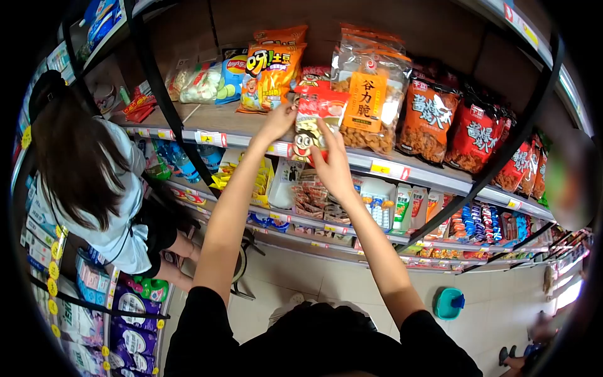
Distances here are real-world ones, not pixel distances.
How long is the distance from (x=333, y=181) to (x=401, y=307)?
0.849 feet

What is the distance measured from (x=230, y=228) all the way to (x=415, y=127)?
0.41 m

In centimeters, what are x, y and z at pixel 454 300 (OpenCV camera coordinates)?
(128.3, 99.8, 105.2)

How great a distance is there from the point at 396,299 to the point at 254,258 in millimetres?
1256

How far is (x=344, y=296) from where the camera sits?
3.951 feet

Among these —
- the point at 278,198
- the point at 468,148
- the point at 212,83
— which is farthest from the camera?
the point at 278,198

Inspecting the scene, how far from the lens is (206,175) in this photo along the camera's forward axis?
69.7 centimetres

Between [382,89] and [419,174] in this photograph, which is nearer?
[382,89]

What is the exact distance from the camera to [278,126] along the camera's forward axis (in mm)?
362

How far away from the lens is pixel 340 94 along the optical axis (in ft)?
1.22

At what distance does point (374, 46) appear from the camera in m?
0.36

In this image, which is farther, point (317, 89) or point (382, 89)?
point (317, 89)

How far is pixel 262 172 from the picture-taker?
0.69m

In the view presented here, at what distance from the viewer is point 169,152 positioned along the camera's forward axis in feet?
2.55

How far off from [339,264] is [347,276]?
4.44 inches

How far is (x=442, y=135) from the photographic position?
339 mm

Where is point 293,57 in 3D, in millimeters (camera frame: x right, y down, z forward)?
(-33, -334, 421)

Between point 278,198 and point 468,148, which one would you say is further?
point 278,198

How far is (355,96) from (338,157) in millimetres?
141

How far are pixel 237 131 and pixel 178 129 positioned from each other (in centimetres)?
23.0

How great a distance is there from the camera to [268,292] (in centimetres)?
123.6

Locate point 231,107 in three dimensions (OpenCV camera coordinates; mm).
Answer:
(-237, -245, 542)

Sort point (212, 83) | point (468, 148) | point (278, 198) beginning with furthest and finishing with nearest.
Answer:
point (278, 198)
point (212, 83)
point (468, 148)
